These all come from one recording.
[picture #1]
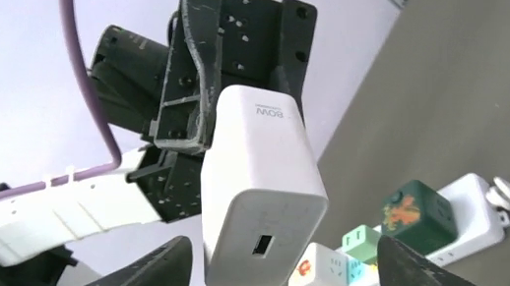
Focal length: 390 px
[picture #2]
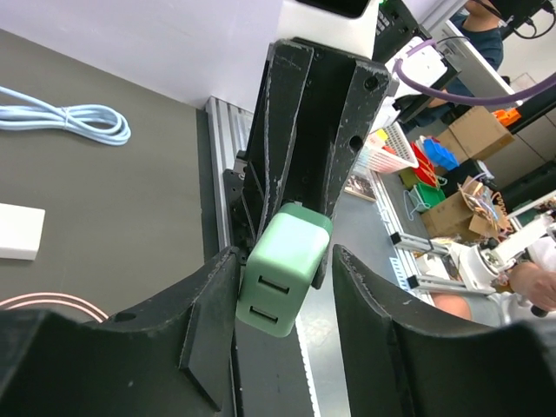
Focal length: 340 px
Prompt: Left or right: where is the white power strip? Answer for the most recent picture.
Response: left

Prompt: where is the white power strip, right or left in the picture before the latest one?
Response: right

